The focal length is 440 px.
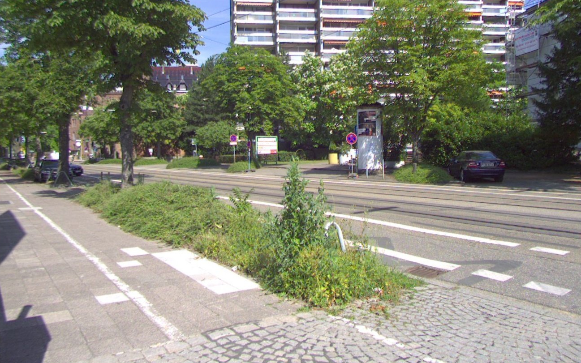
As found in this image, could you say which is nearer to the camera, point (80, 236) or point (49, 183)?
point (80, 236)

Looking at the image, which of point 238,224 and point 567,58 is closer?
point 238,224

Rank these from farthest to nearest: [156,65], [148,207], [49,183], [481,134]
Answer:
[481,134] → [49,183] → [156,65] → [148,207]

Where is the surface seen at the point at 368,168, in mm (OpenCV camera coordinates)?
(4649, -734, 26840)

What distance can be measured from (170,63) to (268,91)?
23.8m

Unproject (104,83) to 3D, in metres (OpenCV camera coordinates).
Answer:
(-5.39, -2.74, 12.56)

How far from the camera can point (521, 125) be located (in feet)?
90.7

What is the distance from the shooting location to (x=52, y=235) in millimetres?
8105

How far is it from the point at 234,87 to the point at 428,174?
2051 centimetres

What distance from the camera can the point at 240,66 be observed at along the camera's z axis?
1452 inches

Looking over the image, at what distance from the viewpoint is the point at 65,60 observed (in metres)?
20.4

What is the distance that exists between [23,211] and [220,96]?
30493 millimetres

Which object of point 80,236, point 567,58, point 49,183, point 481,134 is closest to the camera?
point 80,236

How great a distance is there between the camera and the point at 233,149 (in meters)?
56.3

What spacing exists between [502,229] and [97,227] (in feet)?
26.0

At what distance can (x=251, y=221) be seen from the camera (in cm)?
766

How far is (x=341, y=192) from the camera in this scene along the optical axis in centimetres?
1596

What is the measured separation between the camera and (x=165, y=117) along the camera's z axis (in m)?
60.6

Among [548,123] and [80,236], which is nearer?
[80,236]

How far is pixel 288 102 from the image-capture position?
1553 inches

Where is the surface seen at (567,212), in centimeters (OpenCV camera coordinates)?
(619, 65, 1023)

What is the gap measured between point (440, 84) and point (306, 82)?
1068 inches

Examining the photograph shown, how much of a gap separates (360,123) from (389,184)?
8.53 meters
